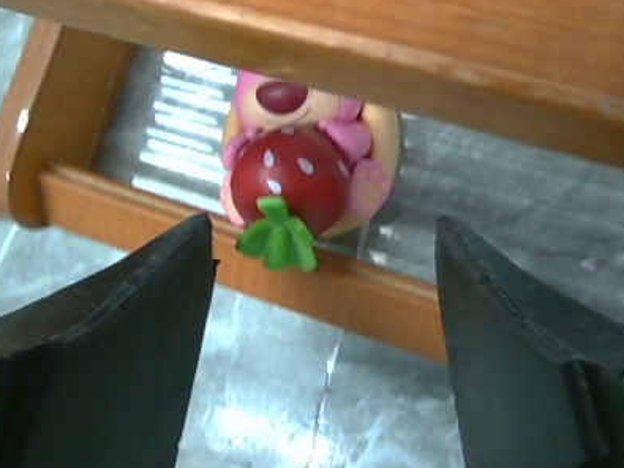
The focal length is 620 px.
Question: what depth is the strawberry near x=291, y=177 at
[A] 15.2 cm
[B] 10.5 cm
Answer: [A]

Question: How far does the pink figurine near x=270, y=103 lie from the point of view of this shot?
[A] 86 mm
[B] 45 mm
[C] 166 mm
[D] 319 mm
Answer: [C]

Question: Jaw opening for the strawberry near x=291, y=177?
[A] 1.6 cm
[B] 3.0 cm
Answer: [B]

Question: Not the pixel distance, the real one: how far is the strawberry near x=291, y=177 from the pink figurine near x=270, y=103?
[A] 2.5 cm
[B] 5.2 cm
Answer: [A]

